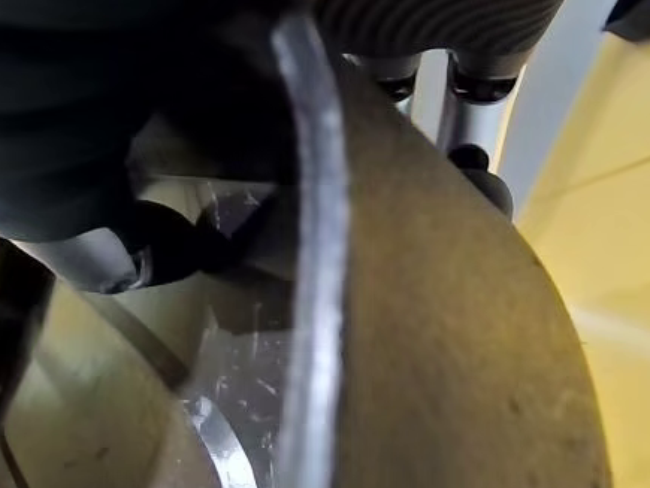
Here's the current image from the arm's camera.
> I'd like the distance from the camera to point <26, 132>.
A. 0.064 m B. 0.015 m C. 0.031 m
A
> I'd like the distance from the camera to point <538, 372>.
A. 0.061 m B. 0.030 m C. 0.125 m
A
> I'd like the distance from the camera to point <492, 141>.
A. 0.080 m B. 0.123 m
B
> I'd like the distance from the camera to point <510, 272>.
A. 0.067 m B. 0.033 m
A
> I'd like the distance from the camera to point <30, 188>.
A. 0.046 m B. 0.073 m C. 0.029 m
B
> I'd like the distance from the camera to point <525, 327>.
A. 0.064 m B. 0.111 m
A
